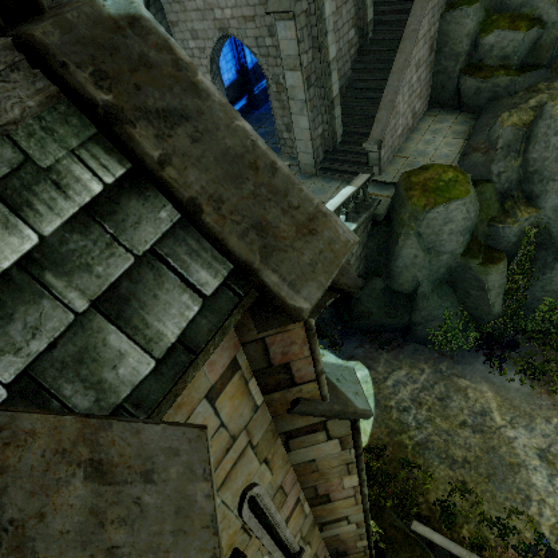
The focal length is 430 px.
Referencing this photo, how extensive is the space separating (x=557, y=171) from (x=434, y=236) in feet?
12.7

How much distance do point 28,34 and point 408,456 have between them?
15.7 meters

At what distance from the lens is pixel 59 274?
7.77 ft

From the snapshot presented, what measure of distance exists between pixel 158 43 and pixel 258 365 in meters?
2.70

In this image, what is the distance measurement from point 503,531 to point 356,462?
10.3 m

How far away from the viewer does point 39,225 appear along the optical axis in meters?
2.36

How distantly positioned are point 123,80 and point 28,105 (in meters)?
0.58

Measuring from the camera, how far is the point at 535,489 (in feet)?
45.9

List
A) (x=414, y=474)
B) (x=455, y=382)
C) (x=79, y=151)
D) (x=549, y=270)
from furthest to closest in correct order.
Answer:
(x=455, y=382)
(x=549, y=270)
(x=414, y=474)
(x=79, y=151)

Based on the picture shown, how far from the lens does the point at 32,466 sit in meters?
1.71

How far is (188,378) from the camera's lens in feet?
8.98

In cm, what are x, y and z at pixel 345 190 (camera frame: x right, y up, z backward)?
(203, 275, -1360)

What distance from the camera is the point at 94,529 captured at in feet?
5.49

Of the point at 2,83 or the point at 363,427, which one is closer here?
the point at 2,83

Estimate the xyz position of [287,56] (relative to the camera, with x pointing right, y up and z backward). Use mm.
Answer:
(208, 7380, -14333)

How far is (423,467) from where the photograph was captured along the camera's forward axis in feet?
47.9

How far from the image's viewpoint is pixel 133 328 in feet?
8.21

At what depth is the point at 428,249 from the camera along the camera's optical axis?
49.2ft

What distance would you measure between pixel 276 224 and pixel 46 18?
196cm

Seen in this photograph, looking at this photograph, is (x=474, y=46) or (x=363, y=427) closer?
(x=363, y=427)

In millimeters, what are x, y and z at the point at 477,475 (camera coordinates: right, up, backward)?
(6297, -6332, -14350)

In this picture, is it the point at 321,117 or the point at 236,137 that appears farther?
the point at 321,117

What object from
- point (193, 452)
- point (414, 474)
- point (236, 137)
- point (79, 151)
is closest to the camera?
point (193, 452)
